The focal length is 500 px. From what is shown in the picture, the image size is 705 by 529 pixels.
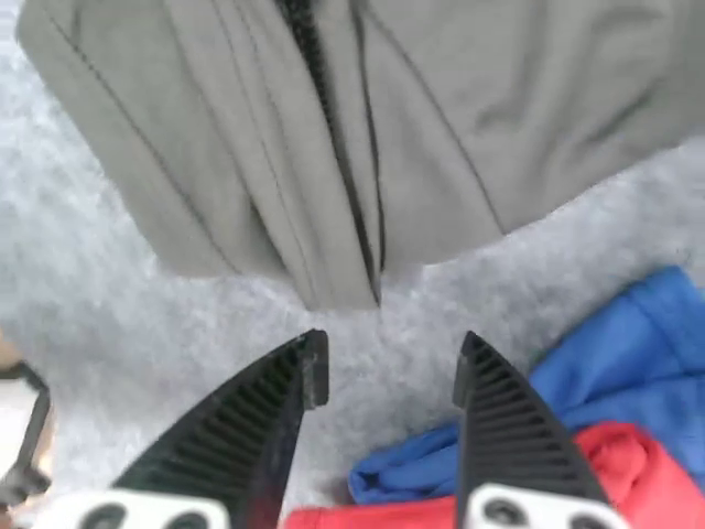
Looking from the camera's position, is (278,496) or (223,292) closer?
(278,496)

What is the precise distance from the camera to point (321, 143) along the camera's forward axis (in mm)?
156

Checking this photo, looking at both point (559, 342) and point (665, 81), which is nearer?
point (665, 81)

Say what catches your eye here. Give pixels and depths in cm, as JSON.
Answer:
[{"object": "grey tabletop", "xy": [144, 320], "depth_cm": 19.6}, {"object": "blue shirt", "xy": [628, 343], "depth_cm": 18.1}, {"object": "red shirt", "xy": [628, 464], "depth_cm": 15.4}]

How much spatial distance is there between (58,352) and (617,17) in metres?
0.233

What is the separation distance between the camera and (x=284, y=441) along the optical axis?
0.102 metres

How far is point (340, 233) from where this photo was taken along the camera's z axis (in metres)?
0.168

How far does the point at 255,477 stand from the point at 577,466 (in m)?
0.055

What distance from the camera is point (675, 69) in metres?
0.151

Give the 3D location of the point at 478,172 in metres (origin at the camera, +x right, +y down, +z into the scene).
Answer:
(0.039, -0.031, 0.167)

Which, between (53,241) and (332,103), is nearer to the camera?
(332,103)

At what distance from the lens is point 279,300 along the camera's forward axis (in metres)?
0.191

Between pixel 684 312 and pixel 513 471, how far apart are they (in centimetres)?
12.8

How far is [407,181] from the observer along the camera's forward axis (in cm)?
16.9

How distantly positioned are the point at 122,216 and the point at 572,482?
0.161 metres

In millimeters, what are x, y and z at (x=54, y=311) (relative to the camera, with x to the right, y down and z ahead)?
(-121, 18, 195)

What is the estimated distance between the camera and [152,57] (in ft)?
0.503

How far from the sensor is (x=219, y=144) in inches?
6.48
